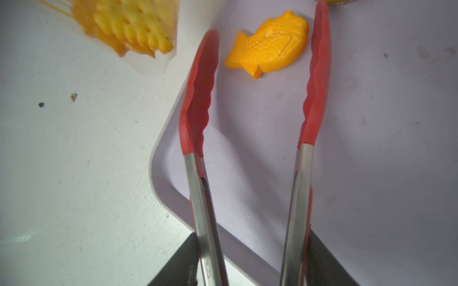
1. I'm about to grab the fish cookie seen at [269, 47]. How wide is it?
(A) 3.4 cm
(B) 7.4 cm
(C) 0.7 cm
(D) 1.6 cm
A
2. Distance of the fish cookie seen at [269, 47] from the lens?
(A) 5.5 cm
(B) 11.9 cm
B
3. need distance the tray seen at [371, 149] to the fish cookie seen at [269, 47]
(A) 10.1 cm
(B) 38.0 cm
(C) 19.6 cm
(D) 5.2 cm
A
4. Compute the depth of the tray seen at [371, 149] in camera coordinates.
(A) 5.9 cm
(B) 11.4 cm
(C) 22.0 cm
B
